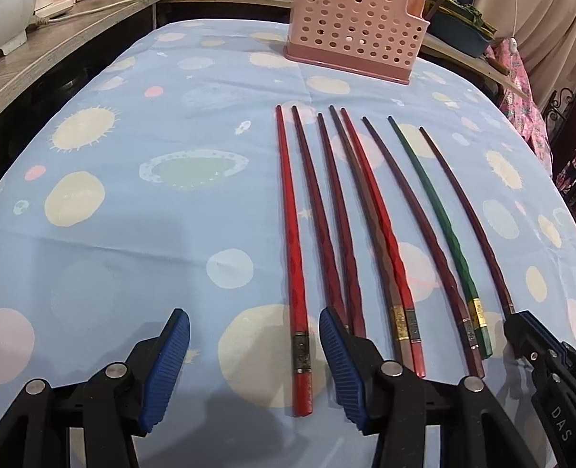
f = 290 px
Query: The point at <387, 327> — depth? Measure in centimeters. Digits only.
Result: 14.6
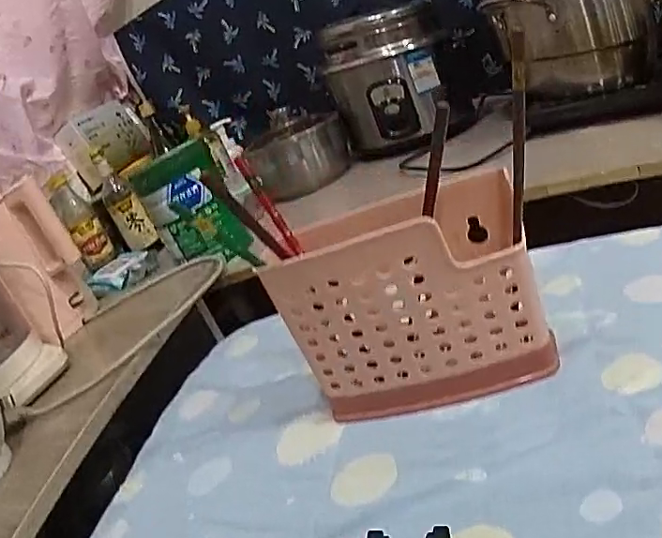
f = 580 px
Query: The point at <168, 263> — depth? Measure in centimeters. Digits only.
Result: 101.4
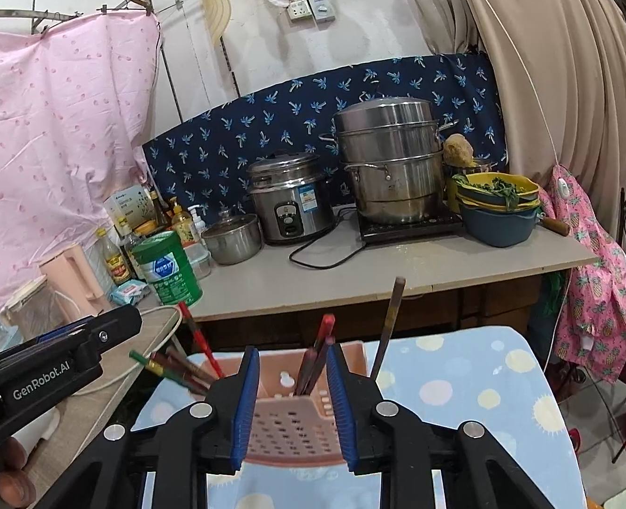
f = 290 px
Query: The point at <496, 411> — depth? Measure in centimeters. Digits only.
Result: 28.5
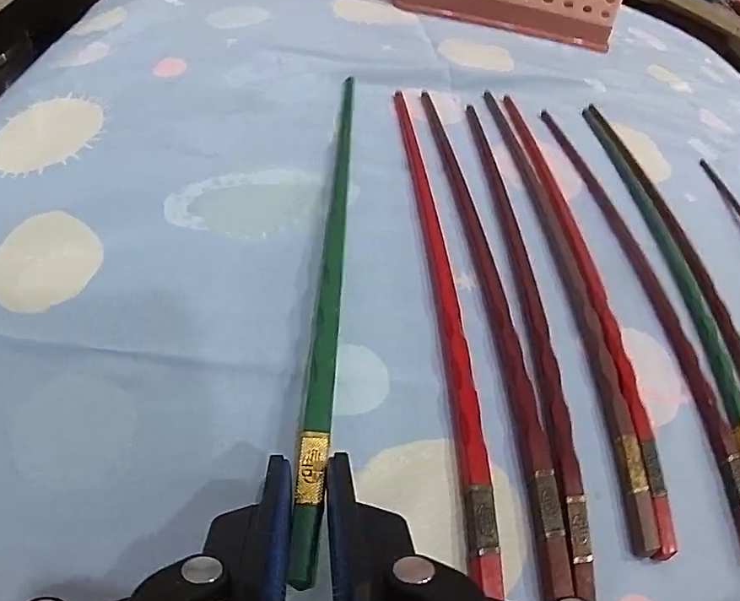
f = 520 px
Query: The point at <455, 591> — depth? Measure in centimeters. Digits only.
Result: 6.6
